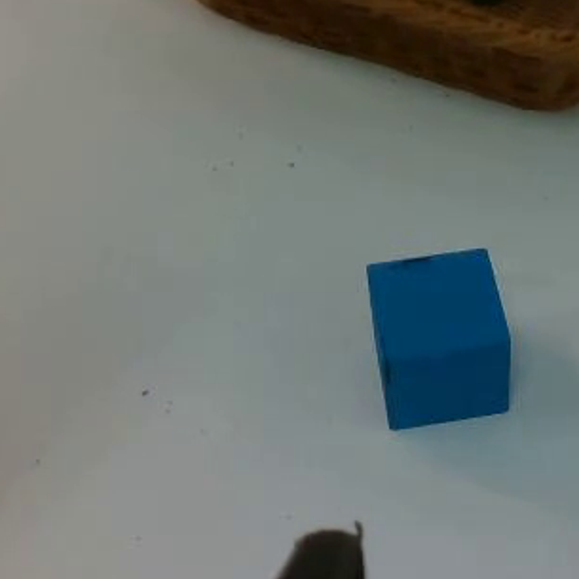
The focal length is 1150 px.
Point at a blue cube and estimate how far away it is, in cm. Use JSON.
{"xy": [439, 338], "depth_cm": 43.5}
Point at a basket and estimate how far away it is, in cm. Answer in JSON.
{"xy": [416, 33], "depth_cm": 57.4}
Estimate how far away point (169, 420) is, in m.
0.48
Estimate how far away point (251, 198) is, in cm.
56.0
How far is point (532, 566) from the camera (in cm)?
42.5
